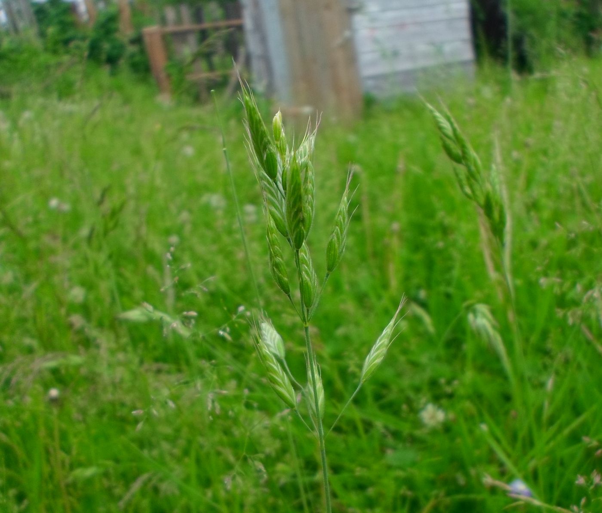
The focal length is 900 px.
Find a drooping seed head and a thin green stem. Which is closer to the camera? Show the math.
Drooping seed head: at (338, 232), depth ≈ 20.6 cm
Thin green stem: at (236, 201), depth ≈ 25.0 cm
Compare the depths: 20.6 < 25.0
Closer: drooping seed head
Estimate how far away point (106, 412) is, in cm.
31.6
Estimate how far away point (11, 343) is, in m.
0.32
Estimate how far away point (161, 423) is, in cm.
30.5
